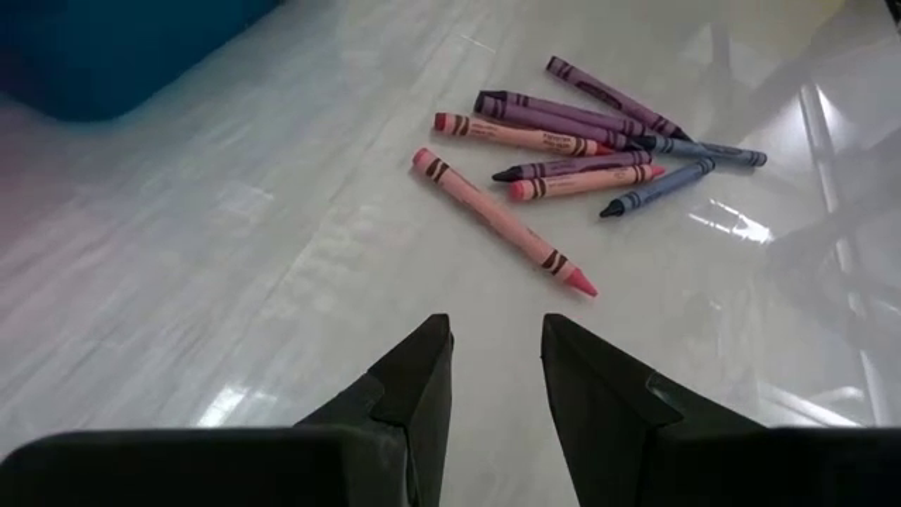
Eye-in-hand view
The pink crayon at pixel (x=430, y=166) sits 0.19 m from the camera.
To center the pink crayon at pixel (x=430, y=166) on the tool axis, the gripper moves 0.02 m to the left and 0.03 m up.
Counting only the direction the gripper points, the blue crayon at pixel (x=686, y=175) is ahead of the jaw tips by 0.14 m.
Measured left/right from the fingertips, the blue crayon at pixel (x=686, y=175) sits 0.11 m to the right.
